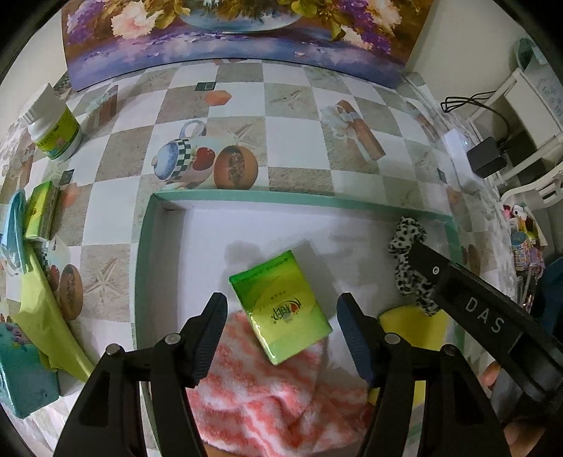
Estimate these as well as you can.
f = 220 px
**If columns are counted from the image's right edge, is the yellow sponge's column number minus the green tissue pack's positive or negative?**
negative

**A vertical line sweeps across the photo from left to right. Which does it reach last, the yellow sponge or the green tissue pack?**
the yellow sponge

